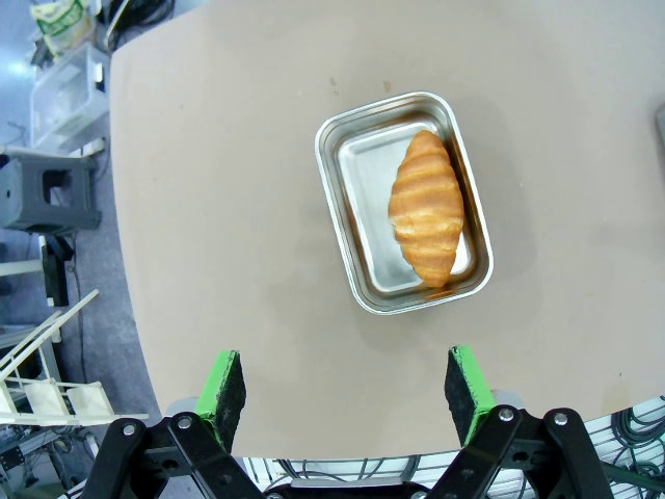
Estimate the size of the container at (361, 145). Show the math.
Physical size ≈ 19.0 cm
Edges: (377, 102), (431, 304)
Size in the image = √((431 - 377)² + (304 - 102)²) = 209 px
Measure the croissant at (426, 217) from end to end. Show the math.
Physical size ≈ 14.7 cm
Edges: (426, 131), (426, 285)
Size in the image = 285 - 131 = 154 px
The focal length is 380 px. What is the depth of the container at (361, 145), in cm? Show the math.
Depth = focal length · physical size / size in the image = 380 · 19.0 / 209 = 34.5 cm
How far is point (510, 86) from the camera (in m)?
0.34
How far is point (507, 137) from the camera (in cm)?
34.2
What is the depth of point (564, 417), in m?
0.09
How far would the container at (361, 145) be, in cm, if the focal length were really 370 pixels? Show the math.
Depth = focal length · physical size / size in the image = 370 · 19.0 / 209 = 33.6 cm
